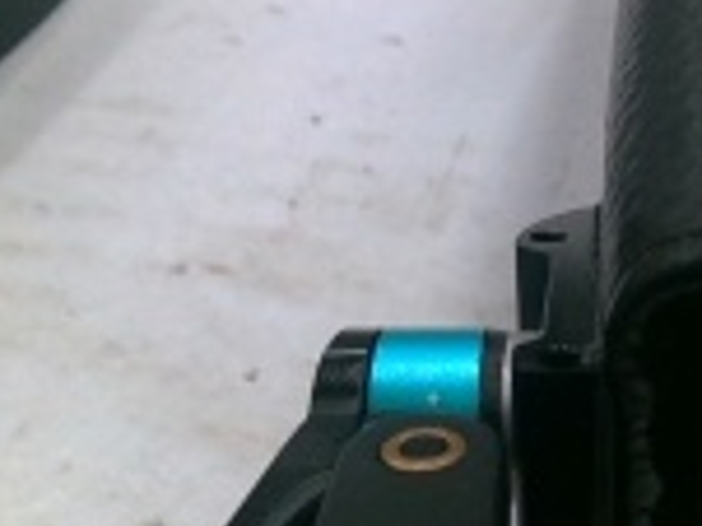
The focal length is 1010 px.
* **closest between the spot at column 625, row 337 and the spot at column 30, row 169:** spot at column 625, row 337
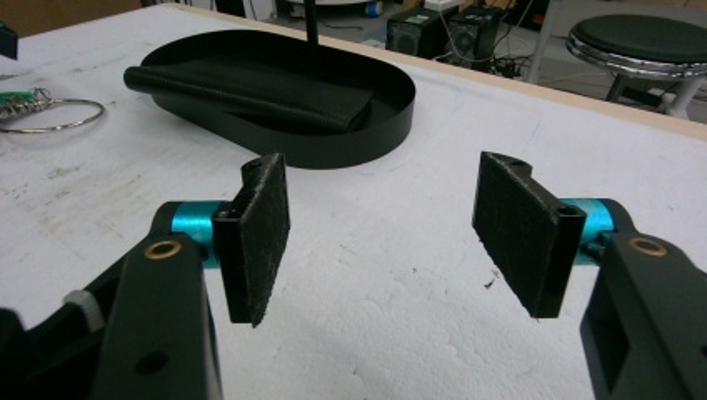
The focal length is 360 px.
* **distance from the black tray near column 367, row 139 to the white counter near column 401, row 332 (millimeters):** 140
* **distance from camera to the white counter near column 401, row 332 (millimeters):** 176
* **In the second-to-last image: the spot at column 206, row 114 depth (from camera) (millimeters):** 236
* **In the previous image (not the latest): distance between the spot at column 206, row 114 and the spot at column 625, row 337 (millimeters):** 171
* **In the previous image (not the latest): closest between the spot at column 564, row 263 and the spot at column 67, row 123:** spot at column 564, row 263
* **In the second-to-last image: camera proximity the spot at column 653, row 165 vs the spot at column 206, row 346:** spot at column 653, row 165
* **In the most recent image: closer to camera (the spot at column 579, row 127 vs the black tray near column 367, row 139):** black tray near column 367, row 139
